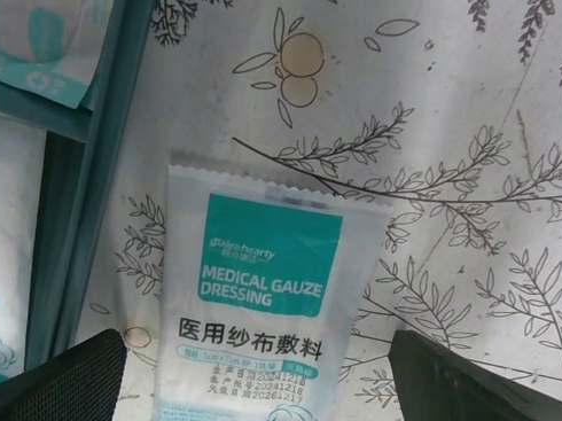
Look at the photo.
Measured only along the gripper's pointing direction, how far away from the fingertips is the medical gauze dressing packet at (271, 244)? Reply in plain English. 0.01 m along the approach axis.
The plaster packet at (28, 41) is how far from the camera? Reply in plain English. 0.11 m from the camera.
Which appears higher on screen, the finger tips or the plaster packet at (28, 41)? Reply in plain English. In the image, the plaster packet at (28, 41) appears higher than the finger tips.
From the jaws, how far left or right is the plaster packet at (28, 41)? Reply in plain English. It's 0.05 m to the left.
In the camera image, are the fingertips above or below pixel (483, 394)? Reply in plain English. In the camera image, the fingertips are above pixel (483, 394).
